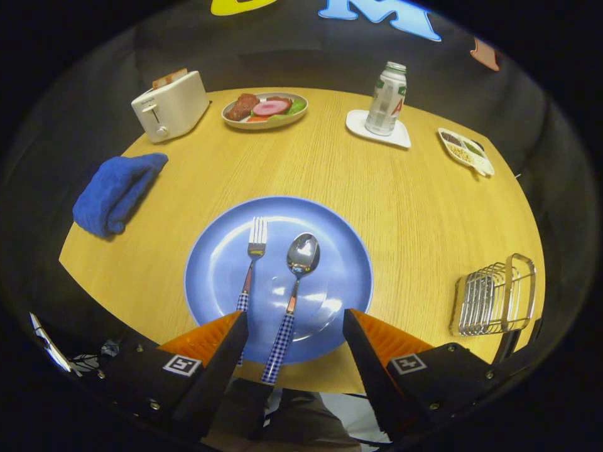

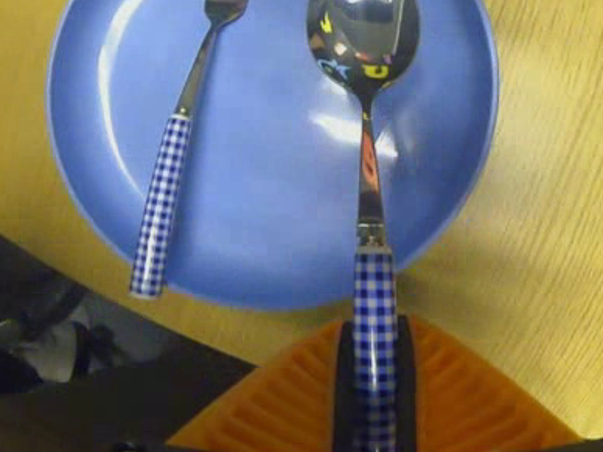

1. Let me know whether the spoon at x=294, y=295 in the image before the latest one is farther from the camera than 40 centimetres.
No.
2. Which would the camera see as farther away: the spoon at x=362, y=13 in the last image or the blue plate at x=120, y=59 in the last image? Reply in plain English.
Of the spoon at x=362, y=13 in the last image and the blue plate at x=120, y=59 in the last image, the one with the larger depth is the blue plate.
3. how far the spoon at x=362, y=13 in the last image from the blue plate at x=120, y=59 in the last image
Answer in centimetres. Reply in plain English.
Measured point to point, the spoon at x=362, y=13 in the last image and the blue plate at x=120, y=59 in the last image are 12.6 centimetres apart.
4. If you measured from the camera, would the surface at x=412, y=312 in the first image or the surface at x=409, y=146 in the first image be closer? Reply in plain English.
Of the surface at x=412, y=312 in the first image and the surface at x=409, y=146 in the first image, the one in front from the camera's view is the surface at x=412, y=312 in the first image.
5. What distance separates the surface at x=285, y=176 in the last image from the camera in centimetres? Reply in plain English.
The distance between the lens and the surface at x=285, y=176 in the last image is 22.6 centimetres.
